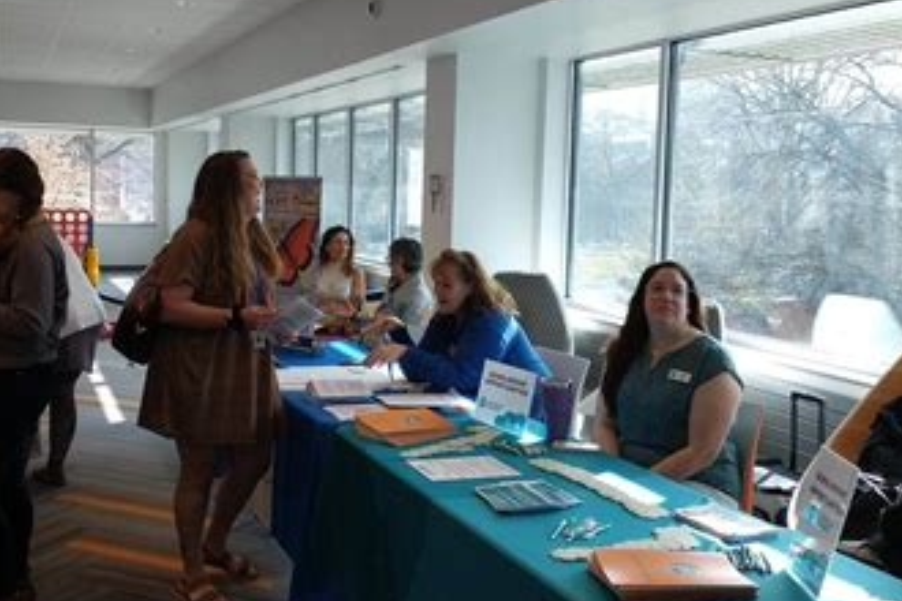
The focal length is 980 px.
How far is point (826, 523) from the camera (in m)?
1.716
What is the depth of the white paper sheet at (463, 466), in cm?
239.8
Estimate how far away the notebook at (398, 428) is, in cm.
273.6
